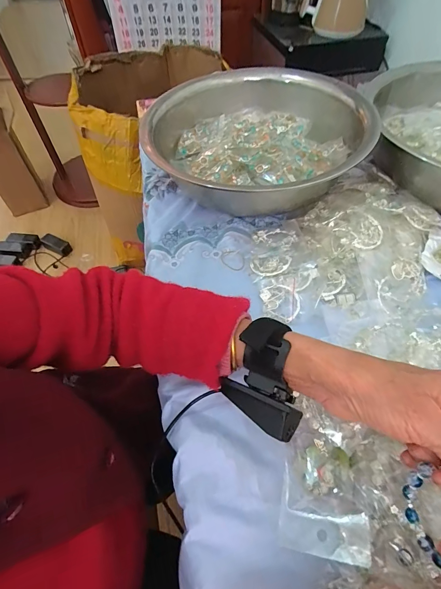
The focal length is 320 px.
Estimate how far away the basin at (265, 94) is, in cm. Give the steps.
Endpoints: (139, 139), (379, 139)
Real span ≈ 41.7 cm
Span in the image = 379 - 139 = 240 px
Distance = focal length × real span / span in the image = 320 × 41.7 / 240 = 55.6 cm
